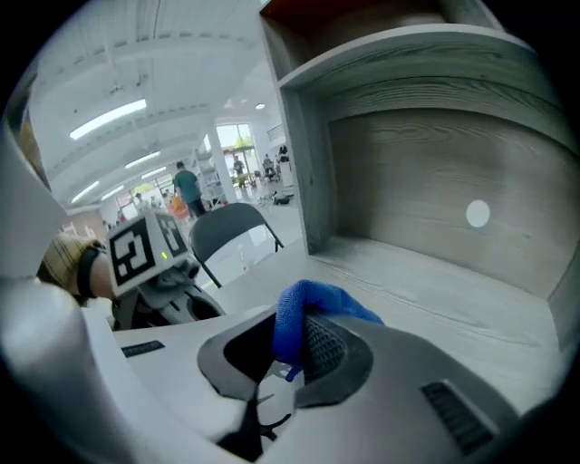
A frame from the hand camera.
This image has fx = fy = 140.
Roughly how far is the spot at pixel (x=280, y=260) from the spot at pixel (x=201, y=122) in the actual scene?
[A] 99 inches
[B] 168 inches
[B] 168 inches
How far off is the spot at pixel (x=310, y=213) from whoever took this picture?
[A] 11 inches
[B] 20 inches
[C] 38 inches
[A] 11 inches
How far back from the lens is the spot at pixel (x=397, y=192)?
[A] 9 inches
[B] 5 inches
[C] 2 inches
[A] 9 inches
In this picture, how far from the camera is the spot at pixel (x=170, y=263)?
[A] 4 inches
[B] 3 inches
[A] 4 inches
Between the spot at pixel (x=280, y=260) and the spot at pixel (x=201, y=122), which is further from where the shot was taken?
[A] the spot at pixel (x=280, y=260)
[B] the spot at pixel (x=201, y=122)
[B] the spot at pixel (x=201, y=122)
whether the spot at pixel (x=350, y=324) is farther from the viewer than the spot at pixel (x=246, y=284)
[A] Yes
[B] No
[B] No
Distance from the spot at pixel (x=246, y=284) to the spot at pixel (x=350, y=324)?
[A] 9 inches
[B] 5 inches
[A] 9 inches
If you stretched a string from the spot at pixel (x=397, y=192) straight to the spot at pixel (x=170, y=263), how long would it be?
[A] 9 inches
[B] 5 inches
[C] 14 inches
[C] 14 inches
